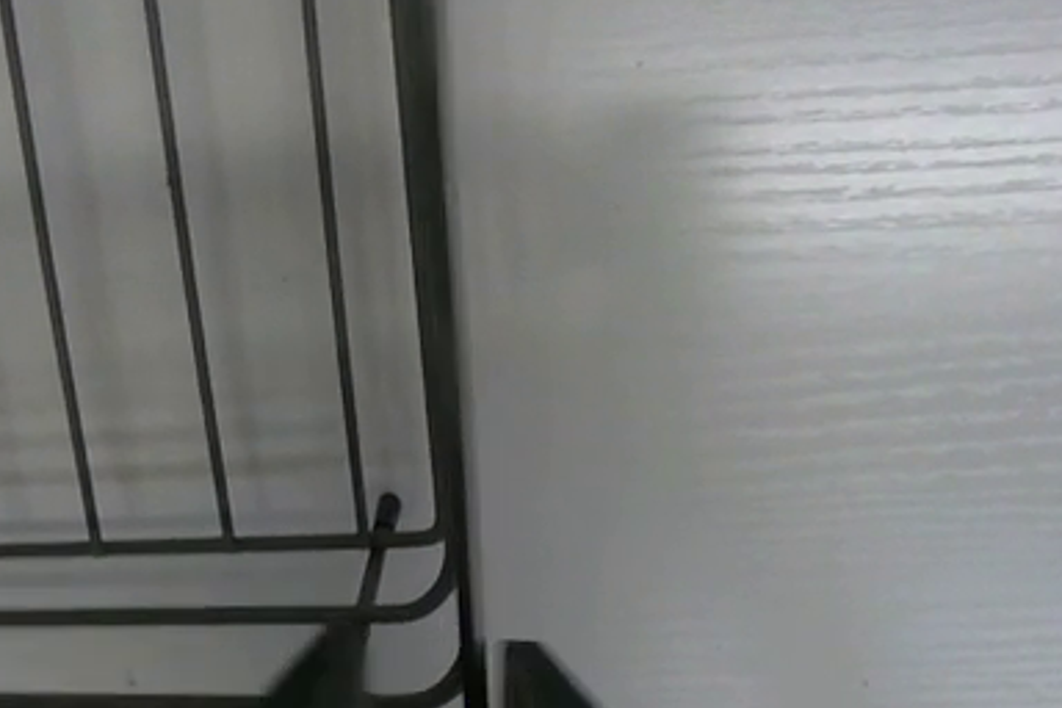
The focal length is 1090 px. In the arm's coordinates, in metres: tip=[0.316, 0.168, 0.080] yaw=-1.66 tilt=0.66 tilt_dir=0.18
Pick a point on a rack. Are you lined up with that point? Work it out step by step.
Rack: at (380, 526)
Spot straight below the gripper: (518, 512)
Gap right in the picture: about -0.030 m
Gap up in the picture: about -0.004 m
Picture right, in the arm's axes = (cos(yaw), sin(yaw)) = (cos(-1.66), sin(-1.66)) = (-0.089, -0.996)
Picture up, in the arm's axes = (-sin(yaw), cos(yaw)) = (0.996, -0.089)
Move = gap right * picture right + gap up * picture up = -0.030 * (-0.089, -0.996) + (-0.004) * (0.996, -0.089) = (-0.001, 0.030) m
New position = tip + move = (0.316, 0.168) + (-0.001, 0.030) = (0.315, 0.198) m
Distance to move = sqrt((-0.001)^2 + 0.030^2) = 0.030 m
Lined up (within 0.02 m)? 0.030 >= 0.02, so no
